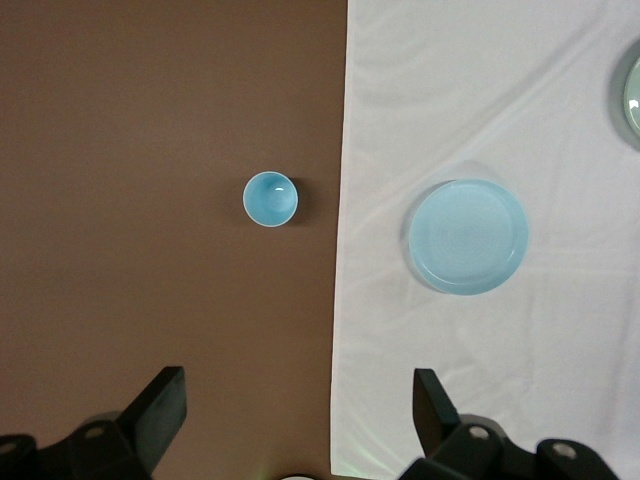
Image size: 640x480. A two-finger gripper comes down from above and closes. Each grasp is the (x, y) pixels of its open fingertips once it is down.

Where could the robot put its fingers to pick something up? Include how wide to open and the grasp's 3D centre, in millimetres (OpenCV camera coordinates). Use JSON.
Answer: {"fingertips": [[265, 170], [282, 225]], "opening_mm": 90, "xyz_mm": [-76, -72, 605]}

